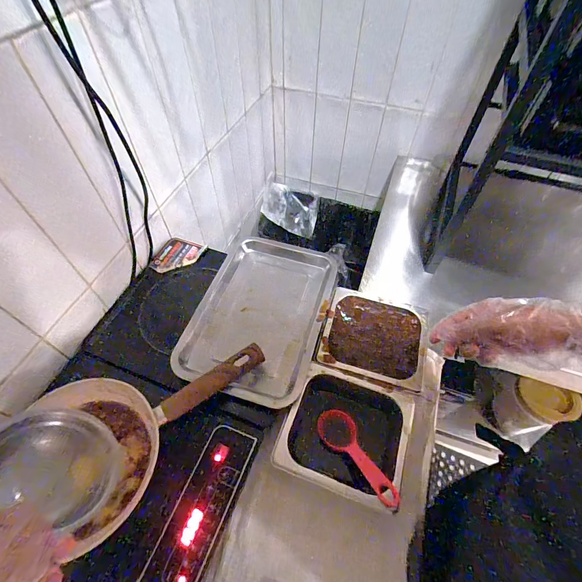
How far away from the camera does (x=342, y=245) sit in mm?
1006

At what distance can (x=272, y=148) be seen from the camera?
111.4cm

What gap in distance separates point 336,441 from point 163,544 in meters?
0.251

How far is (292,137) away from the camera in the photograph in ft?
3.649

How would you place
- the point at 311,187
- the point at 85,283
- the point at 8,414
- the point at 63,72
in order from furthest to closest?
the point at 311,187 → the point at 85,283 → the point at 8,414 → the point at 63,72

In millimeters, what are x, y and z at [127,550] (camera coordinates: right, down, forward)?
(-194, 309, 385)

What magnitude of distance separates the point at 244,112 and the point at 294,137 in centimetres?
29.4

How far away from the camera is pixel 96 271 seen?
1.770ft

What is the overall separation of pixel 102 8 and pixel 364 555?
79.9 cm

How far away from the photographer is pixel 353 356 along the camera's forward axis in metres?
0.534

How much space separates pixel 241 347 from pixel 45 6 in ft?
1.567

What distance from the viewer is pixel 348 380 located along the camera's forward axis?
0.510 metres

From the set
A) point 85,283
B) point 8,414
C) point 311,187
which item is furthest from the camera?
point 311,187

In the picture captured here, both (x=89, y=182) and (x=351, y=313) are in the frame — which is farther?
(x=351, y=313)

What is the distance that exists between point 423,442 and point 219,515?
1.053 feet

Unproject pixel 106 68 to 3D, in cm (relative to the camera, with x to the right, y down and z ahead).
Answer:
(-25.5, -30.8, 44.7)

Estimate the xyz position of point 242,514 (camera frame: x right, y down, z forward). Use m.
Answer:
(-0.067, 0.310, 0.448)

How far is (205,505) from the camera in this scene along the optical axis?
16.62 inches

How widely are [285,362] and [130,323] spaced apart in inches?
11.37

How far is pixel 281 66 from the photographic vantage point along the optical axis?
2.917 ft

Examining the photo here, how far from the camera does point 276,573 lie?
0.423m

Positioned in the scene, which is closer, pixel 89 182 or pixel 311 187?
pixel 89 182
